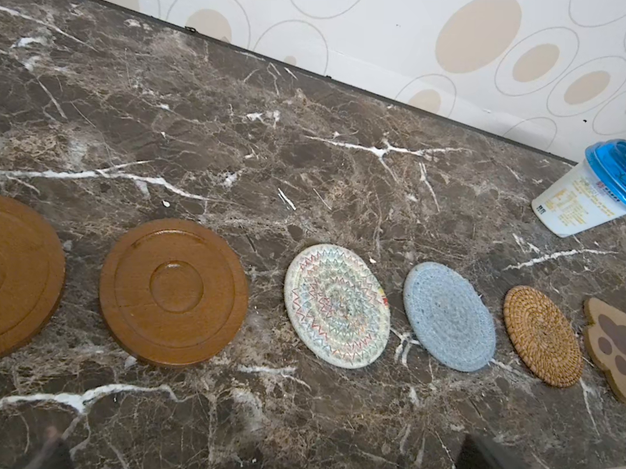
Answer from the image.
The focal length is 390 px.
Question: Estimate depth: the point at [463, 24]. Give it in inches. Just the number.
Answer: 21.1

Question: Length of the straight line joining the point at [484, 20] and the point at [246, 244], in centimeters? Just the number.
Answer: 43.0

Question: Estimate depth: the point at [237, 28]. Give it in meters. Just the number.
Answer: 0.480

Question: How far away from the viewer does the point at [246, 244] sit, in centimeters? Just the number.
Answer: 33.9

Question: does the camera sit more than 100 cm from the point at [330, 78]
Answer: No

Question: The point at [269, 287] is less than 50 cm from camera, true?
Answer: Yes

